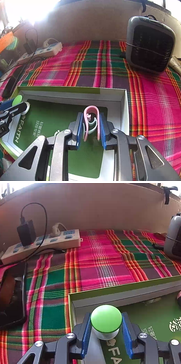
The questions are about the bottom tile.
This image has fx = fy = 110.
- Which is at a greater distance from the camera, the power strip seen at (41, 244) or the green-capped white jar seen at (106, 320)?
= power strip
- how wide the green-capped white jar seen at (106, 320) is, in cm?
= 3.3
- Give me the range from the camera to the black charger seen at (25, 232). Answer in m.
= 0.192
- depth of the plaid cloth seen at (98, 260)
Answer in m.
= 0.227
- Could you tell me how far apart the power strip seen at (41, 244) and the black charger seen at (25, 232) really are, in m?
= 0.064
